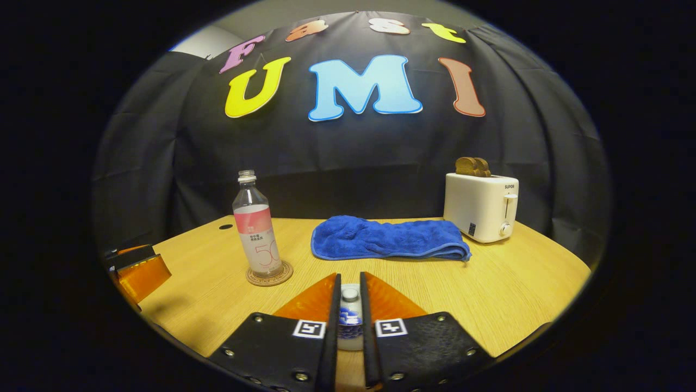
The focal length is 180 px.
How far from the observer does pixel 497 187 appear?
0.268m

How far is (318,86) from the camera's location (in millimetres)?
522

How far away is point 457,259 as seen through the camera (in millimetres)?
268

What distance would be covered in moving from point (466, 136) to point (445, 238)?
1.536 feet

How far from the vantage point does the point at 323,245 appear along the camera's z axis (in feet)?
1.219

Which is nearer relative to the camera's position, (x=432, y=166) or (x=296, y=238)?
(x=296, y=238)

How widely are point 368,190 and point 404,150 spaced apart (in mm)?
196

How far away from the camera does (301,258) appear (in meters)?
0.334

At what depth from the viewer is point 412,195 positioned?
1.838ft

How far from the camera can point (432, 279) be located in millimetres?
229

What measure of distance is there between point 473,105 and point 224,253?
3.277 ft

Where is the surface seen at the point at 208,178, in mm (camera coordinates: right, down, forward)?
(-667, -117, 628)

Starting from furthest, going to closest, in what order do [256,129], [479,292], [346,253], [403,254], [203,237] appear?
1. [256,129]
2. [203,237]
3. [346,253]
4. [403,254]
5. [479,292]

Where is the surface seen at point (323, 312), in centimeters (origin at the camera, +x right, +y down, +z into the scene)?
(-1.5, 7.4, 8.2)

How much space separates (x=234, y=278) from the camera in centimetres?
24.0

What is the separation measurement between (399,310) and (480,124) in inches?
29.36

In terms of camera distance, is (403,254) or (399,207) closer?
(403,254)

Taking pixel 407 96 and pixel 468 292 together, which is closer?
pixel 468 292

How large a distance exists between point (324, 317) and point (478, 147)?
0.716m

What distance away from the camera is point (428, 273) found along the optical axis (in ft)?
0.816

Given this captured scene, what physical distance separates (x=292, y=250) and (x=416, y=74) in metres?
0.790

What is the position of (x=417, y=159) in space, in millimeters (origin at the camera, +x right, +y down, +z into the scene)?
(226, -153, 533)

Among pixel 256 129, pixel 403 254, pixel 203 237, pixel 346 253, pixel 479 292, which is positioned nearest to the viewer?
pixel 479 292
